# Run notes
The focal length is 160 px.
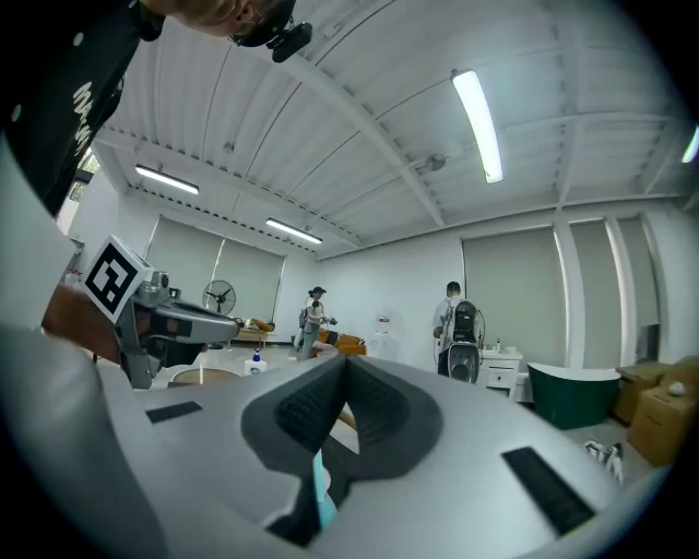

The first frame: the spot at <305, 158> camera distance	1.71 meters
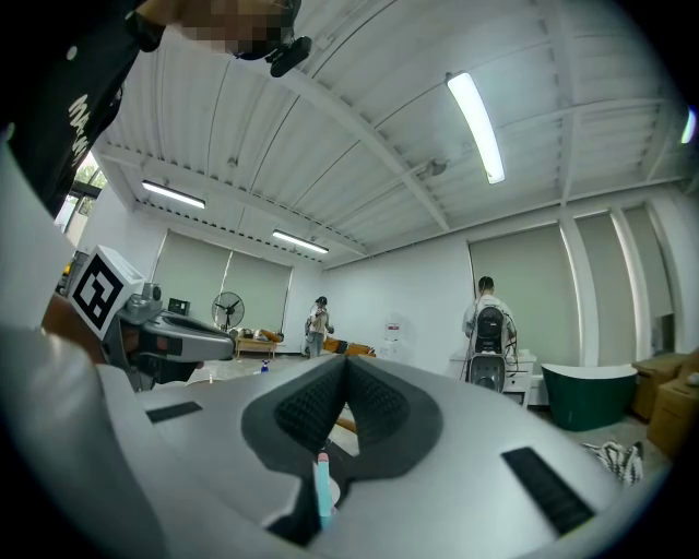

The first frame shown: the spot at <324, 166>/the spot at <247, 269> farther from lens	the spot at <247, 269>
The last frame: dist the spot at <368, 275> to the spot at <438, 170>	2.68 meters
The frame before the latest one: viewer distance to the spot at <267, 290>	4.07 meters
